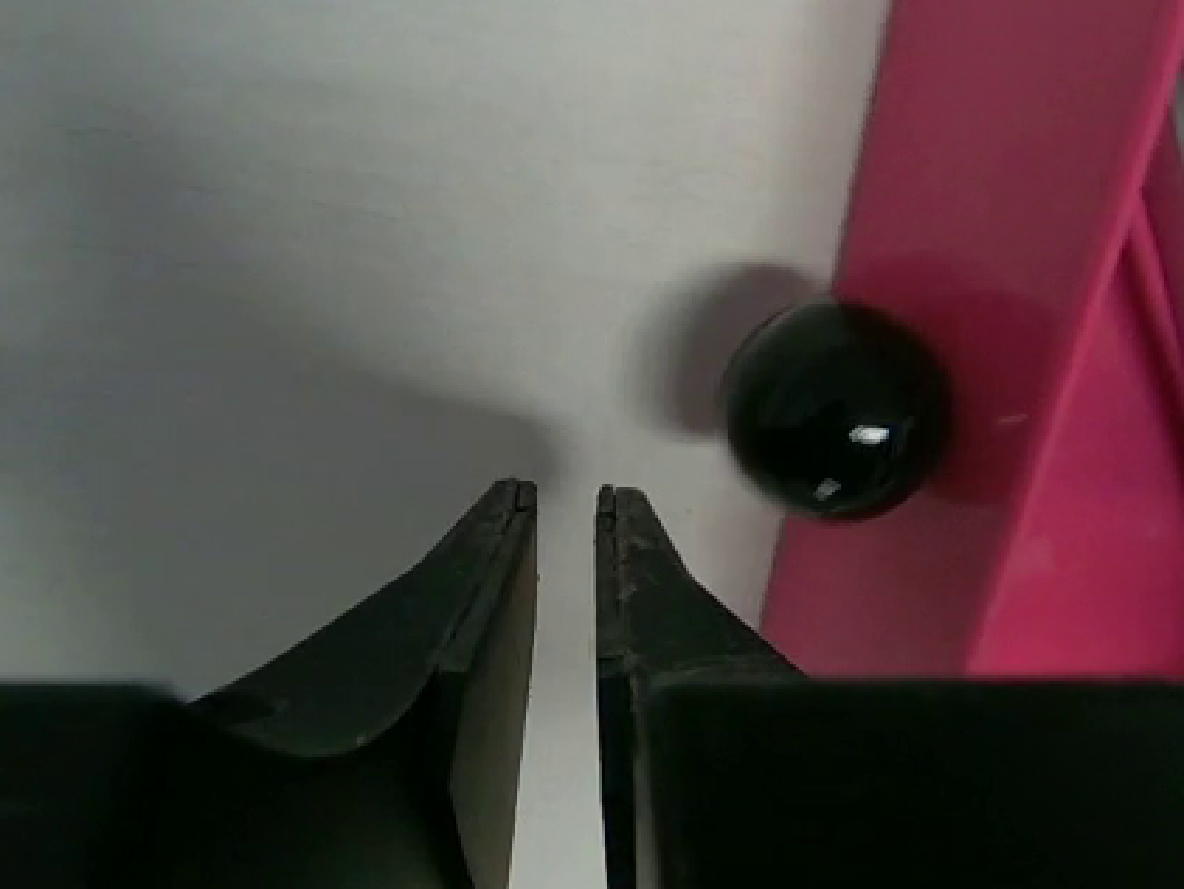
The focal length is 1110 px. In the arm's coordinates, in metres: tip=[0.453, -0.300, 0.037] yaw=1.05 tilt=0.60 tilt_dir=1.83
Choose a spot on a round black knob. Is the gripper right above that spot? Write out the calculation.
Round black knob: pixel (836, 400)
Where the gripper would land: (523, 452)
Error right in the image ≈ 0.032 m
Error up in the image ≈ 0.016 m
Image right, in the arm's axes = (cos(yaw), sin(yaw)) = (cos(1.05), sin(1.05)) = (0.498, 0.867)
Image up, in the arm's axes = (-sin(yaw), cos(yaw)) = (-0.867, 0.498)
Move = error right * image right + error up * image up = 0.032 * (0.498, 0.867) + 0.016 * (-0.867, 0.498) = (0.002, 0.036) m
New position = tip + move = (0.453, -0.300) + (0.002, 0.036) = (0.455, -0.264) m
Length of the move = sqrt(0.002^2 + 0.036^2) = 0.036 m
Lined up (within 0.02 m)? 0.036 >= 0.02, so no
